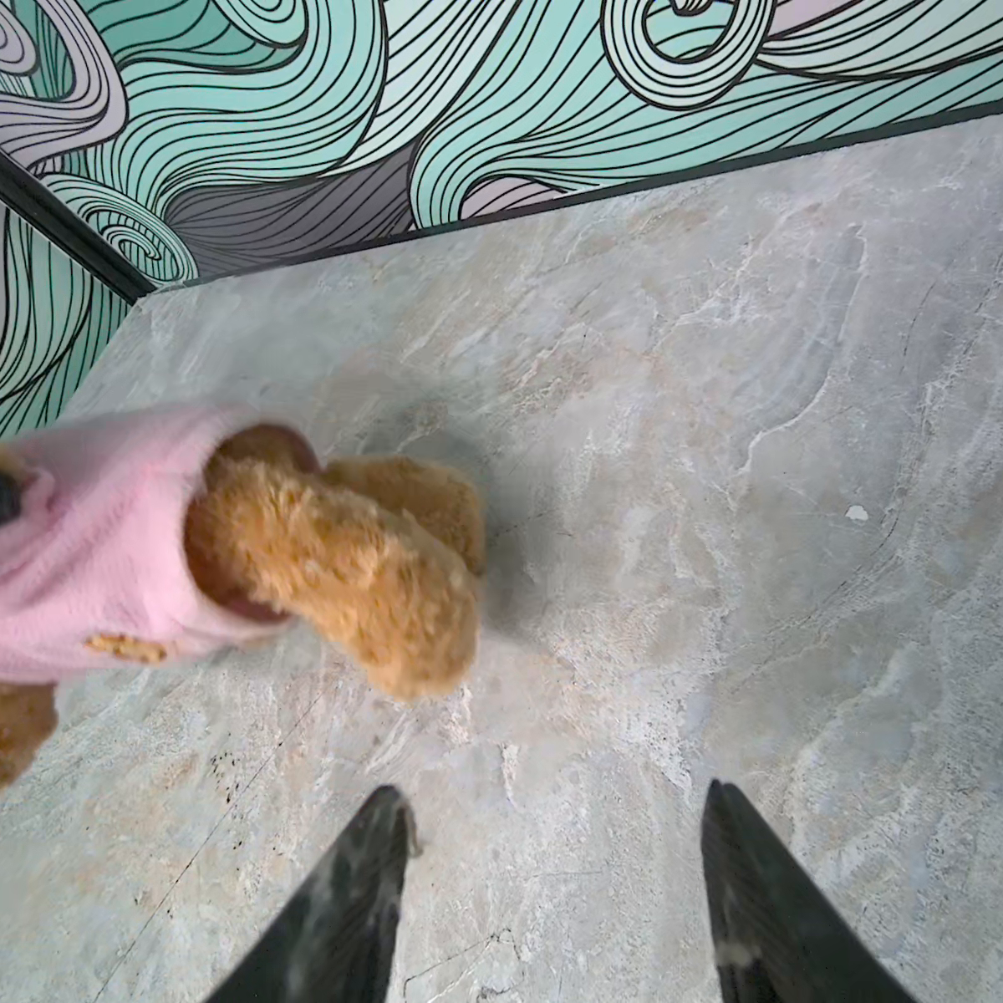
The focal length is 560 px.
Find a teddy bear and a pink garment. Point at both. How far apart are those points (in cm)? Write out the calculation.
Teddy bear: at (185, 537), depth: about 21.5 cm
Pink garment: at (78, 572), depth: about 20.5 cm
Gap across the image: about 3.4 cm
Depth gap = 21.5 - 20.5 = 1.0 cm
Total distance = sqrt(gap across the image^2 + depth gap^2) = sqrt(3.4^2 + 1.0^2) = 3.5 cm
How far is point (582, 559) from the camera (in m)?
0.30
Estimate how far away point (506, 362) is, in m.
0.40
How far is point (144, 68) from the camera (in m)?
0.50
